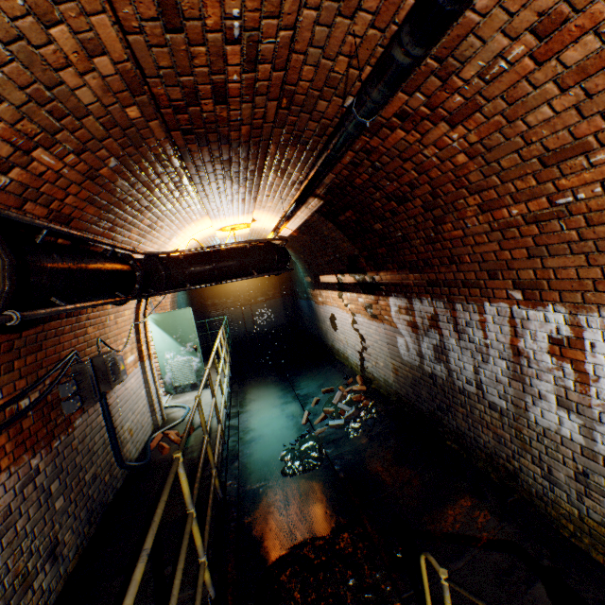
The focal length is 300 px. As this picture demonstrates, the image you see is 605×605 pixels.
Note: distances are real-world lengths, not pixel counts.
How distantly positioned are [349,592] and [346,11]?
16.1ft

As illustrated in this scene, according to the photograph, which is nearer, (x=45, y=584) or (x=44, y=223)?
(x=44, y=223)

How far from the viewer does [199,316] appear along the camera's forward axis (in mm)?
13961

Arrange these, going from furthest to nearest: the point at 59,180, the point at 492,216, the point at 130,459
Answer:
the point at 130,459
the point at 492,216
the point at 59,180

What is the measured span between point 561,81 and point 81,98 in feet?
8.54

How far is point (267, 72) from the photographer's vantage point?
1838 millimetres

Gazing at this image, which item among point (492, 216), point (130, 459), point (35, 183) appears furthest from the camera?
point (130, 459)

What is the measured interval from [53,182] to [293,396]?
7577 mm

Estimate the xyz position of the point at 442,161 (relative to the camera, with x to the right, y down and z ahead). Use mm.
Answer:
(1128, -1135, 2430)

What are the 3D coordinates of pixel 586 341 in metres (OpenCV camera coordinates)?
(2.09, 0.29, 2.23)

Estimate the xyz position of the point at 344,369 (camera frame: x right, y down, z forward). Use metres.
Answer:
(1.15, 1.82, 8.26)

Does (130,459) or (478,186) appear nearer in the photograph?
(478,186)

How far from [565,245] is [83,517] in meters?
5.24

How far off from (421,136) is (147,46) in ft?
6.15

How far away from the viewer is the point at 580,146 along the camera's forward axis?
1680 millimetres

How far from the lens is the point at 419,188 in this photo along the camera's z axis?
291 cm

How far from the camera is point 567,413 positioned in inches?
98.7

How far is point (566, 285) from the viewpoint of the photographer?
224cm

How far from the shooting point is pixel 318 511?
4.45 metres

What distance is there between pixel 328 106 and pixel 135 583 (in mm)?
3166

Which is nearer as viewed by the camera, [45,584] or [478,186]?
[478,186]

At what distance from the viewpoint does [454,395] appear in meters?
3.95

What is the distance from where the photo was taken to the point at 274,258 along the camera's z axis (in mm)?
4625
